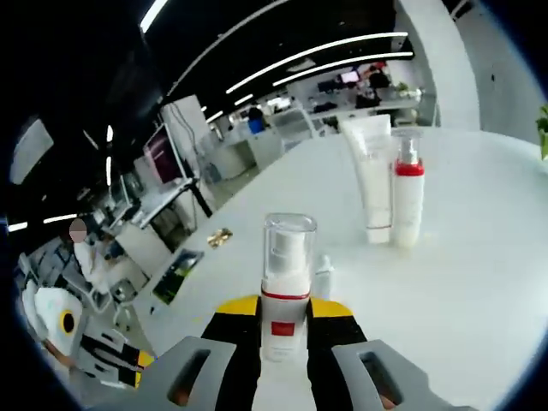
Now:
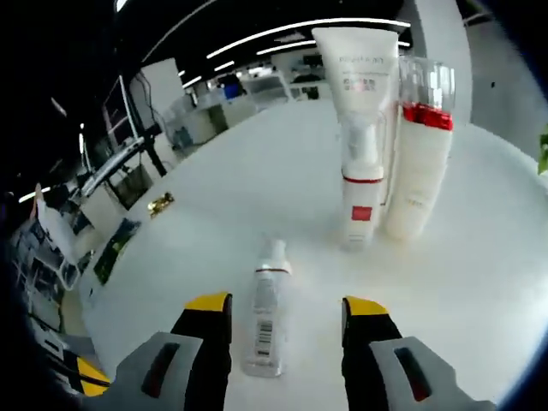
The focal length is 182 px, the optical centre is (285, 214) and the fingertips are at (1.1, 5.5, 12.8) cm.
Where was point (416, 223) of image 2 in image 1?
[411, 236]
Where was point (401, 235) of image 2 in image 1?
[402, 245]
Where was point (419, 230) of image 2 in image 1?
[414, 240]
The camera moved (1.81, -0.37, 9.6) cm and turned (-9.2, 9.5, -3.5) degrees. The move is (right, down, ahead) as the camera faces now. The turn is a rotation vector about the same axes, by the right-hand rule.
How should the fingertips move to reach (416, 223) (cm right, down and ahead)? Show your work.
Match in image 1: (411, 236)
Lens distortion: too large to triangulate
Estimated depth ≈ 13.4 cm
Right of the camera ≈ 12.0 cm
Down from the camera ≈ 0.8 cm
Offset = (right, down, depth) - fingertips = (12.0, 0.8, 13.4) - (1.1, 5.5, 12.8) = (10.9, -4.7, 0.6) cm
Between the fingers? no
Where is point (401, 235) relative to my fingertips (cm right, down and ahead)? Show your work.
Match in image 1: (402, 245)
Lens distortion: too large to triangulate
Estimated depth ≈ 15.0 cm
Right of the camera ≈ 11.3 cm
Down from the camera ≈ 2.1 cm
Offset = (right, down, depth) - fingertips = (11.3, 2.1, 15.0) - (1.1, 5.5, 12.8) = (10.2, -3.4, 2.2) cm
Between the fingers? no
